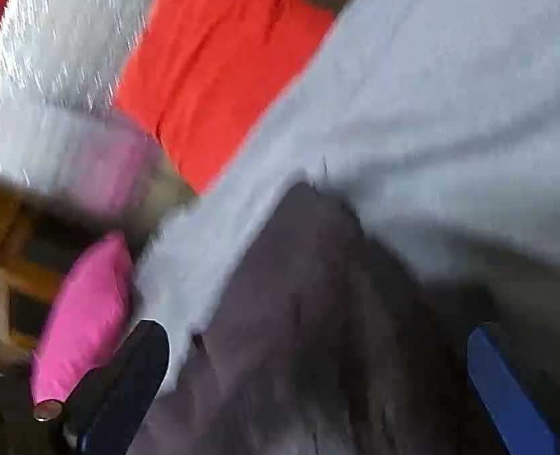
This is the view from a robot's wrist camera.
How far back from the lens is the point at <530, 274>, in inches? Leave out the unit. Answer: 6.4
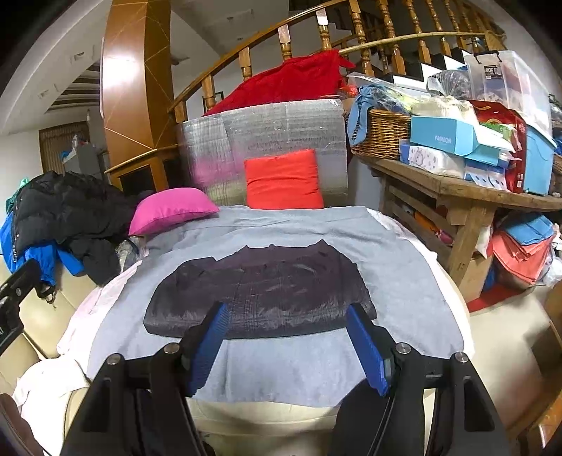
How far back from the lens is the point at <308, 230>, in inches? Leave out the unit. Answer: 30.7
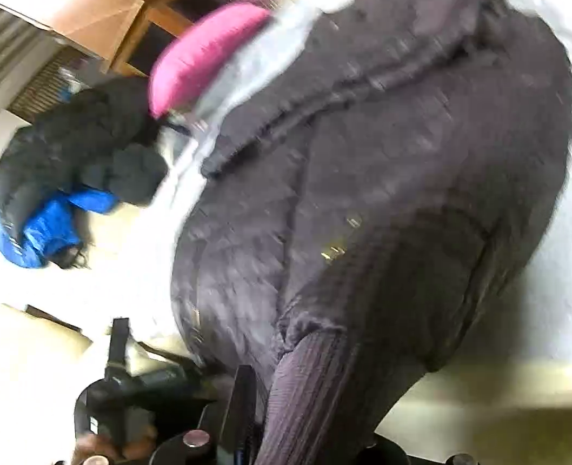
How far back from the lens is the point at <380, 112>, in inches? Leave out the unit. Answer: 10.8
